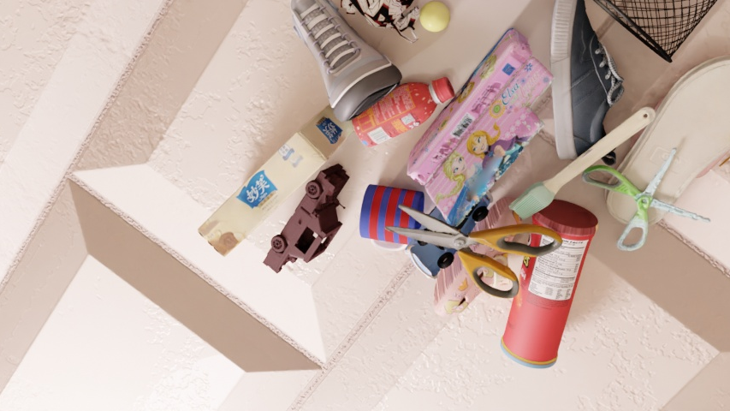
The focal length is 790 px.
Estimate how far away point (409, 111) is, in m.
1.016
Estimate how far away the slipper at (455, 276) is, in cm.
106.8
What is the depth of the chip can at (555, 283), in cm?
105.7
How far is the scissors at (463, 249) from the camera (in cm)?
97.3
